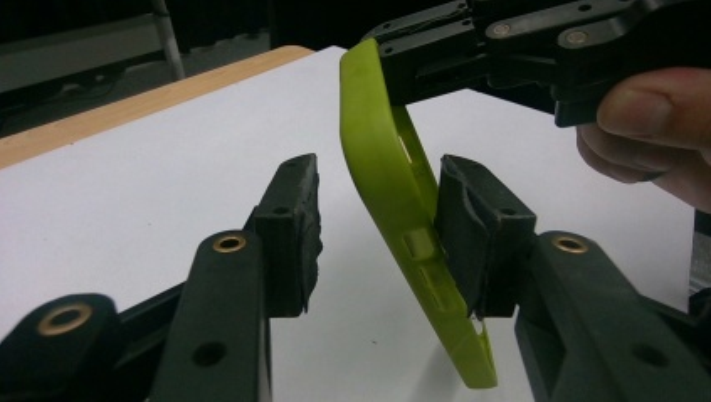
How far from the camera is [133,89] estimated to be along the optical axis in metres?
1.826

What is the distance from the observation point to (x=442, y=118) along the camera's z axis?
17.23 inches

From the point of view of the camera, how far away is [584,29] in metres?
0.106

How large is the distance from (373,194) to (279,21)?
146.2 cm

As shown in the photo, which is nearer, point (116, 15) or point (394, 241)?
point (394, 241)

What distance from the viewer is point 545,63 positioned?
11.0 cm

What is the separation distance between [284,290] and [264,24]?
2724mm

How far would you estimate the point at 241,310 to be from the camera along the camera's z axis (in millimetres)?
60

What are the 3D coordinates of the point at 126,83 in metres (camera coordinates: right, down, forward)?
(-1.185, -0.610, 1.872)

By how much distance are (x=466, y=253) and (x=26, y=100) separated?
7.294 ft

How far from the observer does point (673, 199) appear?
34.8 centimetres

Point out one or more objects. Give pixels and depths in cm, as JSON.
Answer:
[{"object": "case", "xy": [402, 201], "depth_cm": 10.3}]

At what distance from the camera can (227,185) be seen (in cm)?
32.2

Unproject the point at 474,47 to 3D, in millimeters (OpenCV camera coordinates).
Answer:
(41, -52, 124)

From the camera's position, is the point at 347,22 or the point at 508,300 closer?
the point at 508,300

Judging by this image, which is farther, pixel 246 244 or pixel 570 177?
pixel 570 177

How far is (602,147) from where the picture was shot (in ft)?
0.490

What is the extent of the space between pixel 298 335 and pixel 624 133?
0.191 metres
